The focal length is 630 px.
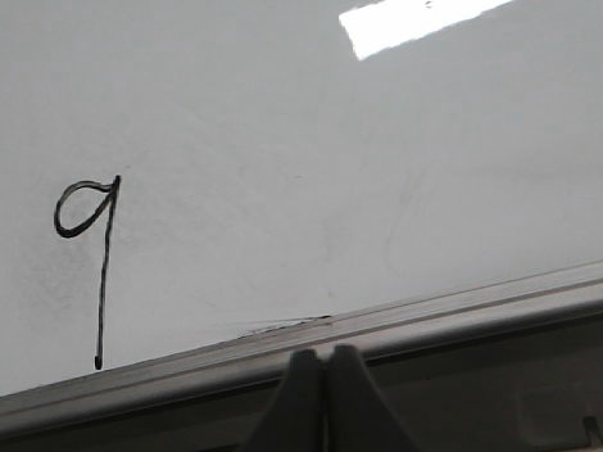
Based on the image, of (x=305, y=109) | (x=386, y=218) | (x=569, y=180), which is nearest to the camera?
(x=569, y=180)

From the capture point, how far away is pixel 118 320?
1.096 feet

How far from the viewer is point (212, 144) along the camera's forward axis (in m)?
0.325

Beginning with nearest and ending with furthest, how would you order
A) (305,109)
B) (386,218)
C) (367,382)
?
1. (367,382)
2. (386,218)
3. (305,109)

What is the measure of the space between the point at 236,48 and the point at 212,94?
0.027 meters

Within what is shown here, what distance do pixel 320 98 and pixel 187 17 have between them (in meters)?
0.093

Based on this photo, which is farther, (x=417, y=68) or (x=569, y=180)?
(x=417, y=68)

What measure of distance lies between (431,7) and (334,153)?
0.080m

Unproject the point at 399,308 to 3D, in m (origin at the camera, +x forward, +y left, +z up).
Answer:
(0.273, -0.043, -0.036)

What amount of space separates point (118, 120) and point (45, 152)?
0.053m

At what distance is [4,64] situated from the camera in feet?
1.277

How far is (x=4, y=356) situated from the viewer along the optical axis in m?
0.362

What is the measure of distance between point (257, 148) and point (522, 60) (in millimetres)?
130

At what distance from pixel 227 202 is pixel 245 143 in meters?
0.031

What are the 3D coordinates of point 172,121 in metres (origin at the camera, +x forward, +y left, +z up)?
(0.337, 0.068, 0.056)

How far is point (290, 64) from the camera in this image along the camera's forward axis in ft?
1.024

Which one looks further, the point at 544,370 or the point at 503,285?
the point at 544,370

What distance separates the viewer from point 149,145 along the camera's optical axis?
341 millimetres

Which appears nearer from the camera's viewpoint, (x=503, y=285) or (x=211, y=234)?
(x=503, y=285)

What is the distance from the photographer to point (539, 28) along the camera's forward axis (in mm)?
265

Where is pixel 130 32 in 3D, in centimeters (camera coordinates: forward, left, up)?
(35.4, 9.5, 10.7)

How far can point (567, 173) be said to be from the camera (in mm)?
253

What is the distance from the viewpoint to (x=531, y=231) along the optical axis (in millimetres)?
256
